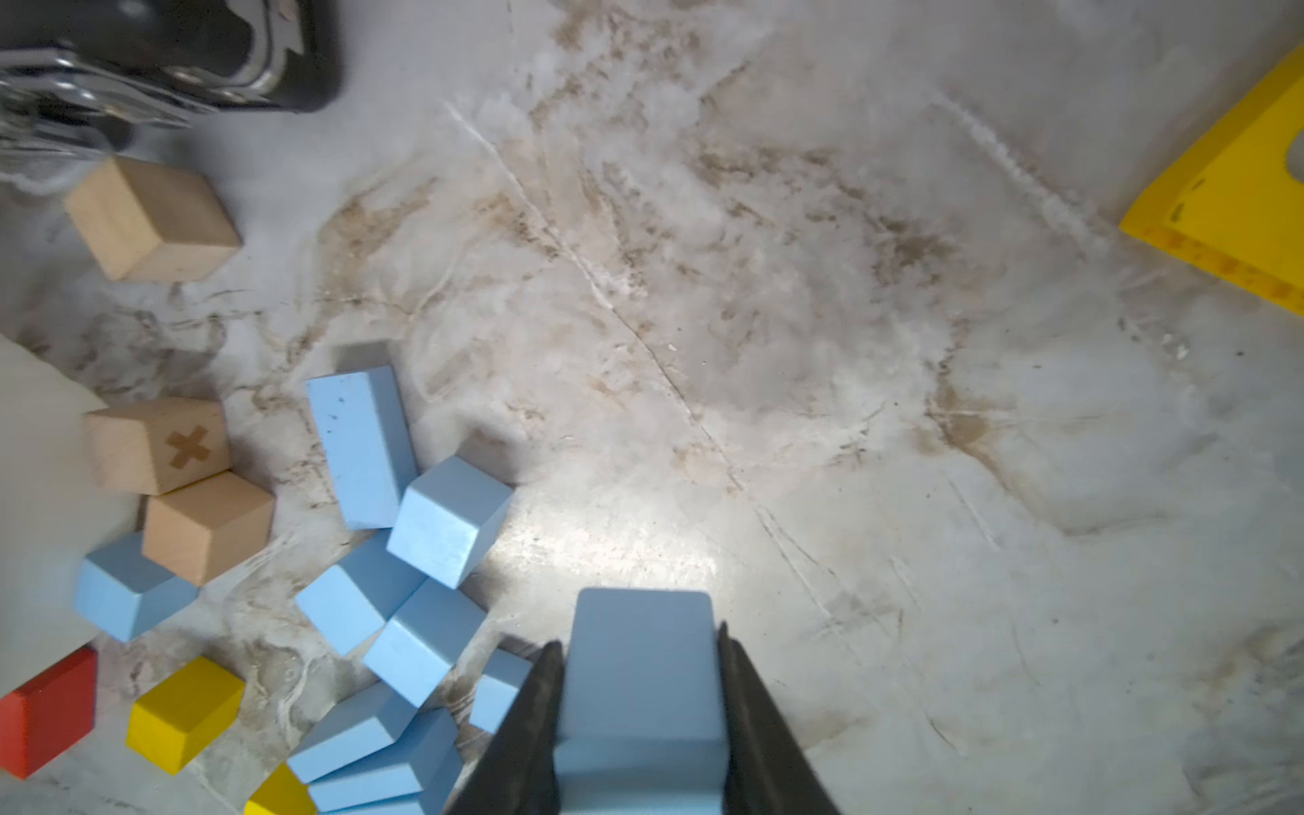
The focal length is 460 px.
with the blue block at <355, 403> as reference, is the yellow cube at <183, 714> up or down in the image
A. down
B. up
-> A
Should the yellow cube at <183, 714> go left or right if it is to be horizontally centred in this photo?
A. left
B. right
-> B
